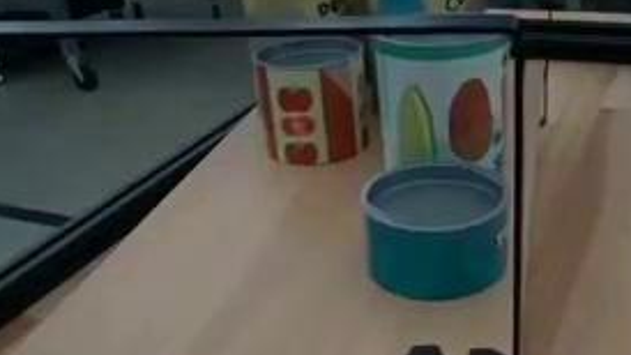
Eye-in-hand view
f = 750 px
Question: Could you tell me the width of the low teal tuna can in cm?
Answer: The span of the low teal tuna can from edge to edge is 5.8 cm.

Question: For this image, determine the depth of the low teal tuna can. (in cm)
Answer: The camera depth at the low teal tuna can is 29.9 cm.

